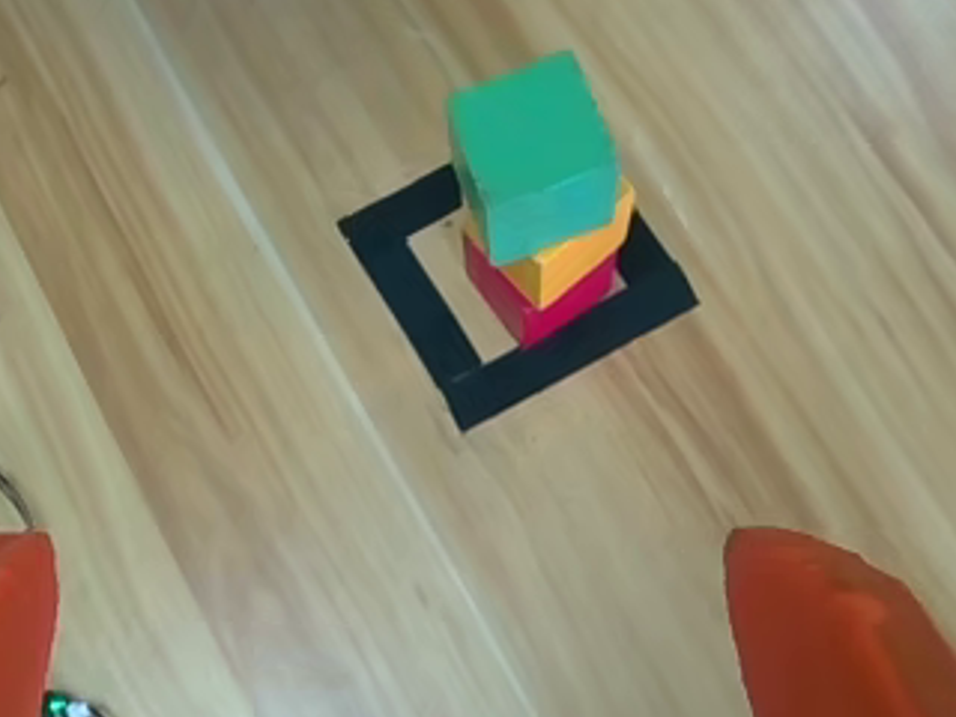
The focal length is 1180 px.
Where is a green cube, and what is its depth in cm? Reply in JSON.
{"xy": [536, 159], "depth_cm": 33.6}
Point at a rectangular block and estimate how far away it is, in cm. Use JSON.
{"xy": [548, 273], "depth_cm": 37.8}
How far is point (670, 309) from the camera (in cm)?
44.3
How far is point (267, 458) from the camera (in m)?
0.454
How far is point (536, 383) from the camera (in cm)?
44.5
